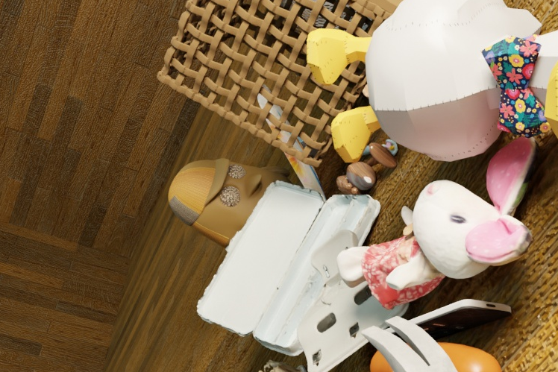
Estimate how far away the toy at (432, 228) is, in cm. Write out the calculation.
Edges: (338, 266), (531, 168)
Physical size ≈ 17.8 cm
Size in pixels = sqrt((531 - 338)^2 + (266 - 168)^2) = 216 px
Focal length ≈ 680 px
Depth = focal length * physical size / size in pixels = 680 * 17.8 / 216 = 56.0 cm
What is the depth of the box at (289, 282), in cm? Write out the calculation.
Edges: (365, 195), (276, 351)
Physical size ≈ 21.6 cm
Size in pixels = sqrt((365 - 276)^2 + (351 - 195)^2) = 180 px
Depth = focal length * physical size / size in pixels = 680 * 21.6 / 180 = 81.6 cm
